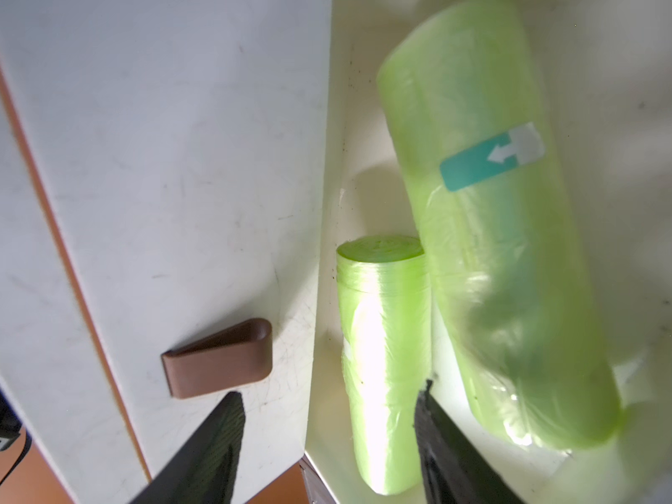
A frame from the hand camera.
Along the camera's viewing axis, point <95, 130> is 0.06 metres out.
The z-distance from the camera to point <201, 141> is 0.08 metres.
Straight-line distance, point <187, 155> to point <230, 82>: 0.02 metres.
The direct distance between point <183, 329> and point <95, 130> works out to 0.07 metres.
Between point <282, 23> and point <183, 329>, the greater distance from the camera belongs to point <183, 329>.
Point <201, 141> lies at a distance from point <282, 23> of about 0.04 metres.
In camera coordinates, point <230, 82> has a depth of 0.08 metres.
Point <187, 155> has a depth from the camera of 0.08 metres.
